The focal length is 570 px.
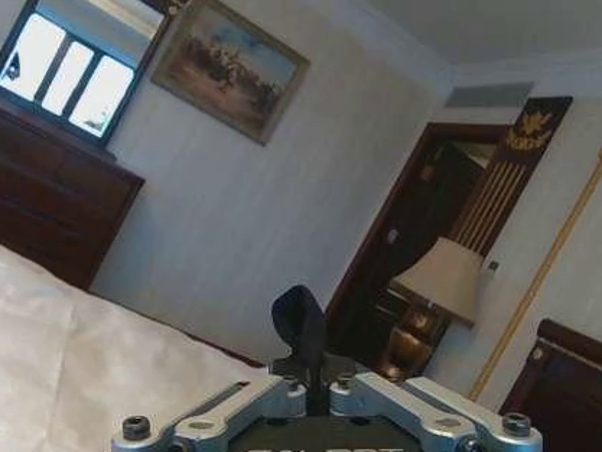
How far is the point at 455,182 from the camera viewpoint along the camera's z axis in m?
3.88

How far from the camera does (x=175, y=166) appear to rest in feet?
11.22

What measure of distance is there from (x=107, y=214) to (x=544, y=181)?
2171mm

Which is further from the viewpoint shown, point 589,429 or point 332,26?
point 332,26

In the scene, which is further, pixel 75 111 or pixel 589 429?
pixel 75 111

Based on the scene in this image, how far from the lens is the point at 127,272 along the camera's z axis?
134.77 inches

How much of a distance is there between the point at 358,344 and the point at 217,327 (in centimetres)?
96.4

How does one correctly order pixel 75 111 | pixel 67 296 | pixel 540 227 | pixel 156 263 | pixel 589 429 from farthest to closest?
1. pixel 156 263
2. pixel 75 111
3. pixel 540 227
4. pixel 589 429
5. pixel 67 296

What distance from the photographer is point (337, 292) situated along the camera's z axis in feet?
12.79

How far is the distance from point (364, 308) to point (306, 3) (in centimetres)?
199.7

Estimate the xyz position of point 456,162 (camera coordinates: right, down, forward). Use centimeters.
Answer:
(104.7, -42.6, 389.4)

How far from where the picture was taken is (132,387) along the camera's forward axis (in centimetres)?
104.0

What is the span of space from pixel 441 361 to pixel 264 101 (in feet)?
6.06

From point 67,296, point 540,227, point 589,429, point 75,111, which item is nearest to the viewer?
point 67,296

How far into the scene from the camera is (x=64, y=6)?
3.01 m

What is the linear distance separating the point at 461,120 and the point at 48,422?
3334 mm

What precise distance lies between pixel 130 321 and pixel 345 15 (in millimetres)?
2828

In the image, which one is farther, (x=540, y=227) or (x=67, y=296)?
(x=540, y=227)

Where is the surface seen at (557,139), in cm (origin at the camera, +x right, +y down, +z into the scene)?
(126.4, -42.6, 286.1)

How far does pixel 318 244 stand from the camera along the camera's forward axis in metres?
3.86

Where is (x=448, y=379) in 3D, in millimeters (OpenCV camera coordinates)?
(701, 732, 2733)

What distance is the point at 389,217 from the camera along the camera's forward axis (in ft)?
12.71

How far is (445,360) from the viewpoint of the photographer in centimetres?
279.4
